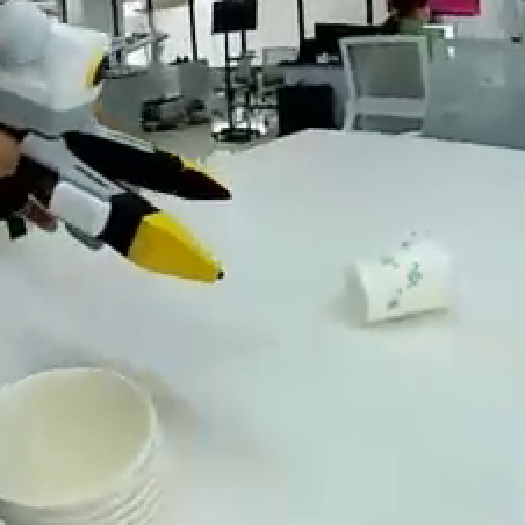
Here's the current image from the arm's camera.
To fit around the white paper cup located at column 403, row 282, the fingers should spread 5.7cm.
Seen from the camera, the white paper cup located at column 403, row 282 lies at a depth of 38.7cm.
